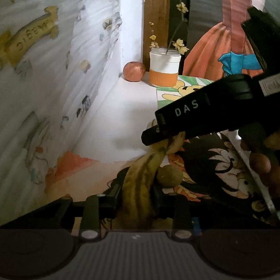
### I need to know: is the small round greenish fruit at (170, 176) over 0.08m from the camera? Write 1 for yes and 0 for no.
1

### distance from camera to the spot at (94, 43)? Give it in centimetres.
18.6cm.

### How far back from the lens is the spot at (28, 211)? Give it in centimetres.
9.0cm.

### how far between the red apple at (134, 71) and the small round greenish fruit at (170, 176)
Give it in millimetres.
344mm.

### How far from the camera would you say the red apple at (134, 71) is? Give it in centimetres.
41.7cm.

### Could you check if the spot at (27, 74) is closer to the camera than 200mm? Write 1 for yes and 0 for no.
1

